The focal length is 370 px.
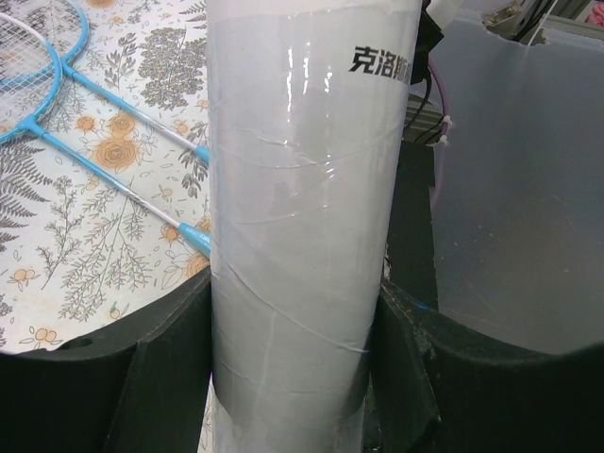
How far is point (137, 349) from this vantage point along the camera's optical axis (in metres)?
0.07

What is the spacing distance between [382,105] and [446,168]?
16.26 inches

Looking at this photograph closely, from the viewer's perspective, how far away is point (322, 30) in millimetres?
78

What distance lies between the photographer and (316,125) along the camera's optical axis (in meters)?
0.08

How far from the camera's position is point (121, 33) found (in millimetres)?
490

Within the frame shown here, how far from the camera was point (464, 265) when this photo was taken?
39.8 cm

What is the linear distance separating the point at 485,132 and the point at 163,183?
423mm

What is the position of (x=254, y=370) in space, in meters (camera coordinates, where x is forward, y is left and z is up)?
(0.104, 0.011, -0.039)

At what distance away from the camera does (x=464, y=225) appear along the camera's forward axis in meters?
0.42

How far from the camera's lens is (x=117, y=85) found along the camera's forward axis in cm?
44.7

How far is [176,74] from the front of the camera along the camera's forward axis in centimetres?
46.9

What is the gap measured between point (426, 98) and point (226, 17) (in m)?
0.49

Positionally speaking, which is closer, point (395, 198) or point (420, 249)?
point (420, 249)

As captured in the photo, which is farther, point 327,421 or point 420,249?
point 420,249

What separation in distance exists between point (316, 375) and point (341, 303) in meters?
0.02

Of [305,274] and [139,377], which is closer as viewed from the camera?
[139,377]

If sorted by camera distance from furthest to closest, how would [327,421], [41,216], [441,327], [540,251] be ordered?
[540,251], [41,216], [327,421], [441,327]

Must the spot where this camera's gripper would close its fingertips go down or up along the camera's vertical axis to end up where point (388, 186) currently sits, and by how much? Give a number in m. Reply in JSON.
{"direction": "up", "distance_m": 0.029}

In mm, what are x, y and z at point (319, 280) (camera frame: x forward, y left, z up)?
(94, -6, -13)

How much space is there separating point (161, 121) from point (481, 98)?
17.54 inches

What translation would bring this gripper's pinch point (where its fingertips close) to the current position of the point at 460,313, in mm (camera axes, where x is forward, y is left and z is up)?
(222, -168, -67)

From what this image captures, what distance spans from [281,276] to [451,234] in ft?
1.21

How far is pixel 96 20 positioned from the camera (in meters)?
0.49

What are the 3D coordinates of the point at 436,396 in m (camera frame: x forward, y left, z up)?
(0.067, -0.026, -0.030)

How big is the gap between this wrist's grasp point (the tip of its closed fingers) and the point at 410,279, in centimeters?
26.2

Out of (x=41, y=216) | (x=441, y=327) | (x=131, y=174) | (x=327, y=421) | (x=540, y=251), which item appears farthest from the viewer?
(x=540, y=251)

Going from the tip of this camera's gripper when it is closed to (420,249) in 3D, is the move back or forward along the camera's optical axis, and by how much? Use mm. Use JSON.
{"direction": "forward", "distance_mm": 249}
